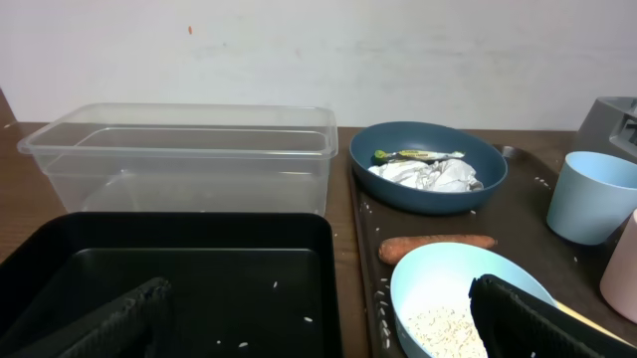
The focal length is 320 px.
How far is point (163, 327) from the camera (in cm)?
9.2
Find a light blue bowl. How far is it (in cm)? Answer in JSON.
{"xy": [436, 271], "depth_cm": 26.8}
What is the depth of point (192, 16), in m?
0.522
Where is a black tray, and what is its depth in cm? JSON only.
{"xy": [222, 254], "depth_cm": 33.0}
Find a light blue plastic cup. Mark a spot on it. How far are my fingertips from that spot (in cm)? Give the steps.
Where the fingertips would meet: pixel (317, 293), depth ≈ 9.5 cm
Light blue plastic cup: pixel (593, 203), depth ≈ 32.0 cm
Ahead = object depth − fingertip depth = 32.0 − 9.5 = 22.5 cm
Right of the fingertips ≈ 27.4 cm
Down from the fingertips ≈ -1.0 cm
Distance = √(ahead² + right² + down²) = √(22.5² + 27.4² + (-1.0)²) = 35.5 cm
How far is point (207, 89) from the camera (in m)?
0.585
